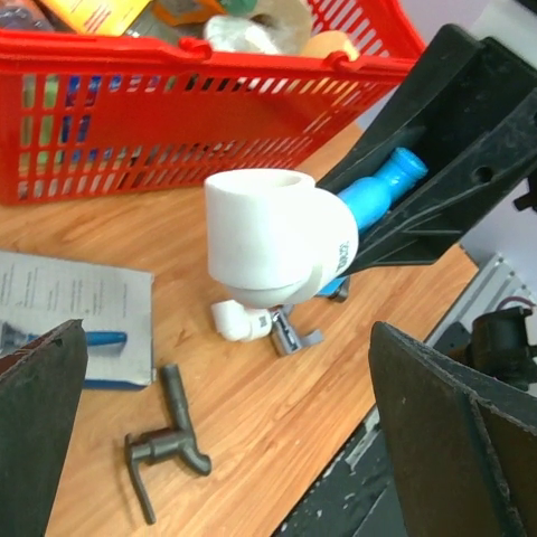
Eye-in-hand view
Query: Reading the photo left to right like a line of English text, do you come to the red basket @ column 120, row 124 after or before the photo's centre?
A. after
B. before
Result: B. before
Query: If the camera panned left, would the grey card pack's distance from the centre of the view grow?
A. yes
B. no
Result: B. no
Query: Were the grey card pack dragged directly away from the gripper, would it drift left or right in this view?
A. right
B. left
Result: B. left
